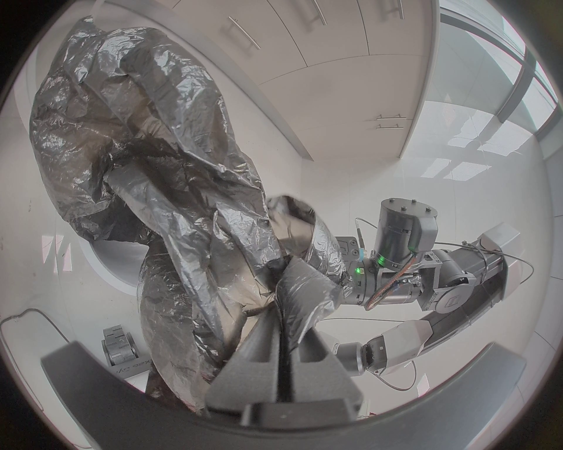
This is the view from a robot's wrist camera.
1. What distance is pixel (357, 139) from the camera at?
Looks like 79.5 cm.
2. distance pixel (397, 262) and pixel (391, 171)
Close to 110.5 cm.
3. Which of these is closer to the viewer: pixel (397, 262) or pixel (359, 189)?
The closer one is pixel (397, 262).
4. Give me the depth of pixel (345, 219).
Around 104.7 cm.
5. Estimate depth: pixel (293, 142).
The depth is 101.3 cm.
6. I'm checking: pixel (346, 211) further than 50 cm from the camera? (yes/no)
Yes.
7. How far is pixel (391, 171) from me, looking through this camera?
Somewhere near 90.2 cm.
8. How far do you reckon pixel (359, 189) is from pixel (293, 142)?
About 58.3 cm.
